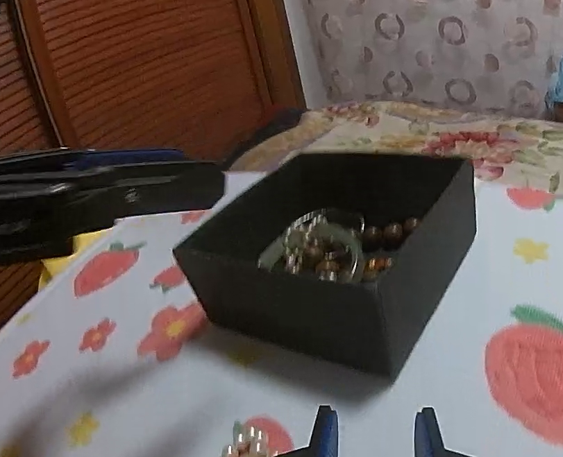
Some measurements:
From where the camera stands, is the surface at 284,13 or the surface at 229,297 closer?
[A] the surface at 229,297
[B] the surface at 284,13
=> [A]
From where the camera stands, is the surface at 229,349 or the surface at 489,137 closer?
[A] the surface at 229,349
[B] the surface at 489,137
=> [A]
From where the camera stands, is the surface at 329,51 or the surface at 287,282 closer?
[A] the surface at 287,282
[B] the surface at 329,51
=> [A]
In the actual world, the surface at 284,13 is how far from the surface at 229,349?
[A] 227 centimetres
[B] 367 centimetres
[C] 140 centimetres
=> [A]
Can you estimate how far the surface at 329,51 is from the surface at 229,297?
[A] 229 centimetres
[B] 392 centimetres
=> [A]
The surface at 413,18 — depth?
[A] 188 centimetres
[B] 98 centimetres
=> [A]
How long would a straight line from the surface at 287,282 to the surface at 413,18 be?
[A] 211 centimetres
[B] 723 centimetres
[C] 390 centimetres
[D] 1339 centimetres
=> [A]
